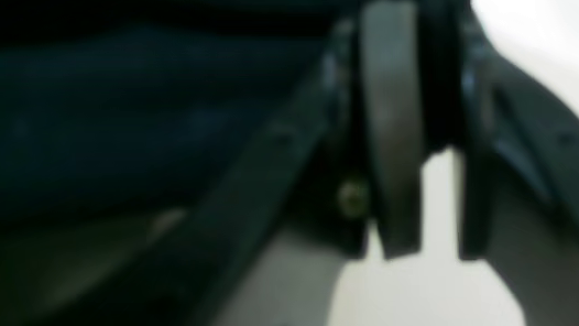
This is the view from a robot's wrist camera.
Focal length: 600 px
**Question:** What's the distance between the spot at x=28, y=282 and the spot at x=435, y=289? Measure in mm. Roughly is fine. Just the number.
**Answer:** 126

**Question:** Which one is closer to the lens, the spot at x=284, y=194 or the spot at x=28, y=282, in this image?
**Answer:** spot at x=284, y=194

**Question:** The spot at x=489, y=316 and the spot at x=74, y=275: distance? Measure in mm. Roughly is fine. Just the number.
**Answer:** 136

